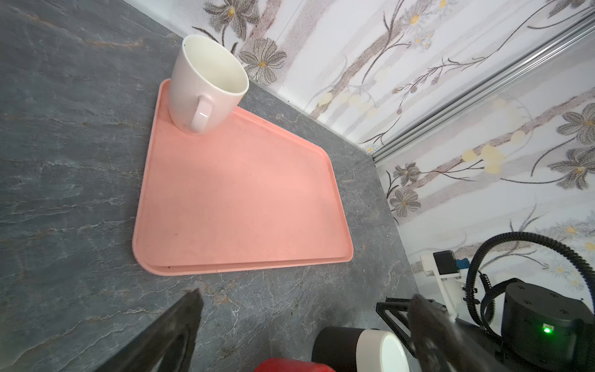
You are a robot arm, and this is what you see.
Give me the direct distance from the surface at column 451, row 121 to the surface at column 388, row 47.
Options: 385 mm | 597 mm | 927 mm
385 mm
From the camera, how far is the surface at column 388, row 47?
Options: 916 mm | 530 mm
530 mm
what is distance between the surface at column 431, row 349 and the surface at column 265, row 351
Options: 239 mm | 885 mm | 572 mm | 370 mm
239 mm
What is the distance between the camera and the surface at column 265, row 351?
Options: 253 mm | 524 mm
253 mm
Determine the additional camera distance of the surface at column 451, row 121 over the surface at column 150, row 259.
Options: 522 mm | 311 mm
522 mm
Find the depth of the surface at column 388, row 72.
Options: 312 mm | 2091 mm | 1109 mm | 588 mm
588 mm
